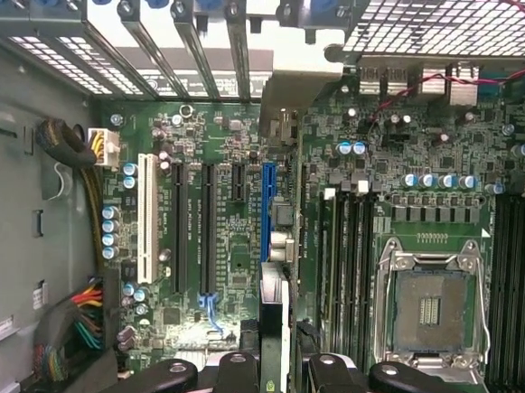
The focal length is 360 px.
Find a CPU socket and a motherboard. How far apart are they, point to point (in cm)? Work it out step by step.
CPU socket: at (429, 304), depth ≈ 25.0 cm
Motherboard: at (419, 202), depth ≈ 24.8 cm
Offset across the image ≈ 7.3 cm
Depth offset = 25.0 - 24.8 = 0.2 cm
Total distance = √(offset across the image² + depth offset²) = √(7.3² + 0.2²) = 7.3 cm
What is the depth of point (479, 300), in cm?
25.0
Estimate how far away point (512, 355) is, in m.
0.251
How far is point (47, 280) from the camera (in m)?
0.198
